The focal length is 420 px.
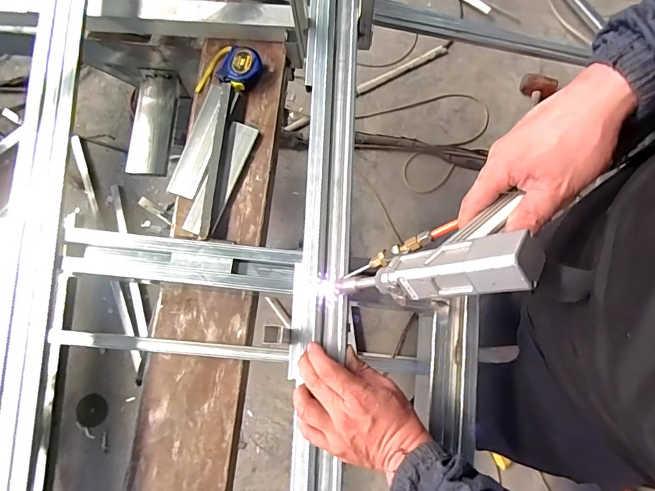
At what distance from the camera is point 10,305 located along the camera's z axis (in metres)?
0.62

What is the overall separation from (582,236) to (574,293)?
0.450ft

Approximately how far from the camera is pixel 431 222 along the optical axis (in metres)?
1.32

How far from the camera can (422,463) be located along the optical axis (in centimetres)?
41.1

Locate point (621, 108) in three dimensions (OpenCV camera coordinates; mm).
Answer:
(213, -99, 303)

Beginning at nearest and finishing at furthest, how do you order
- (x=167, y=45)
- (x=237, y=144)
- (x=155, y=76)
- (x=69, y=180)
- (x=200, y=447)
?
(x=200, y=447) → (x=237, y=144) → (x=167, y=45) → (x=155, y=76) → (x=69, y=180)

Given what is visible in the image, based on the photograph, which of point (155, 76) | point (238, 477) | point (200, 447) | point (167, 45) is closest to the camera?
point (200, 447)

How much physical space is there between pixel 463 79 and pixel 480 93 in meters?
0.08

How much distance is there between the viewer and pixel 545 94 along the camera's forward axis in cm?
137.0

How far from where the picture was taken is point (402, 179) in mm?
1338

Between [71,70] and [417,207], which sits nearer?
[71,70]

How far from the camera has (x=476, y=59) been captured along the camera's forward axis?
1.44 m

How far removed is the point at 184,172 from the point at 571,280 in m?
0.57

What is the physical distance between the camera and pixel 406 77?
143.7 cm

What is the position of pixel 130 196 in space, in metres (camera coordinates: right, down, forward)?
(-0.653, -0.161, 1.388)

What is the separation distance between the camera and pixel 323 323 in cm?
49.0

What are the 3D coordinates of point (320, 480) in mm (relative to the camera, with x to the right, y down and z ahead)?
(-8, 265, 474)

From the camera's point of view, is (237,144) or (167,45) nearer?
(237,144)

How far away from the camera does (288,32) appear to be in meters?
0.69

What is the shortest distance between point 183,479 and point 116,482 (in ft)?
2.69

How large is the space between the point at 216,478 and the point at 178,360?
176 millimetres

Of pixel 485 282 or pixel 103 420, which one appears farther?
pixel 103 420

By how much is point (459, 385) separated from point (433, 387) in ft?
0.12
